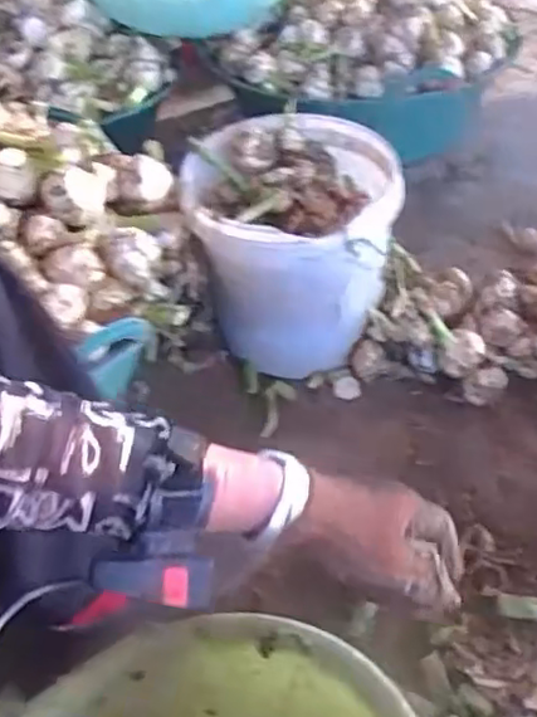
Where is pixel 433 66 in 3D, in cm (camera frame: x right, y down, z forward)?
(24.0, -42.7, 109.8)

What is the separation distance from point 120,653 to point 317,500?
0.849ft

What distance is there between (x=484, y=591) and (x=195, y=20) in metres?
0.877

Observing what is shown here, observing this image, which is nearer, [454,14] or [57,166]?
[57,166]

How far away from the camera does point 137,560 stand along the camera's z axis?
18.28 inches

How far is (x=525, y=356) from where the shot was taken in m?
0.918

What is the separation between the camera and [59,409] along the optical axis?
0.425m

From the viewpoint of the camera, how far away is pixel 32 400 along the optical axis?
0.415 m

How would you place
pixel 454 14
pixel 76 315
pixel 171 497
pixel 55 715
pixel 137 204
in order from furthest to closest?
pixel 454 14
pixel 137 204
pixel 76 315
pixel 55 715
pixel 171 497

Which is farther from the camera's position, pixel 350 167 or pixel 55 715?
pixel 350 167

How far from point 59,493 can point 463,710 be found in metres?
0.423

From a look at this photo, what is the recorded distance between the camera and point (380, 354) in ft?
3.095

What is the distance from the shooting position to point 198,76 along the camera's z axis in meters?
1.360

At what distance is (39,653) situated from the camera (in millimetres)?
695

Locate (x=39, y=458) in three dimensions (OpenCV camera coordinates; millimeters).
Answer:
(-116, 50, 414)

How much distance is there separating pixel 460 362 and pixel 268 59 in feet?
1.880

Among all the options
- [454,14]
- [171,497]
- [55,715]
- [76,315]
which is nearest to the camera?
[171,497]

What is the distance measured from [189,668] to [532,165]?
1.055m

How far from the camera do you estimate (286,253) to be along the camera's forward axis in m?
0.821

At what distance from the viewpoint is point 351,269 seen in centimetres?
86.7

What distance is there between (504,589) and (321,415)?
0.994 ft

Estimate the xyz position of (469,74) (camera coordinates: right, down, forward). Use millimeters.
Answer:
(302, -426, 1128)

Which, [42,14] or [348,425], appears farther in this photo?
[42,14]
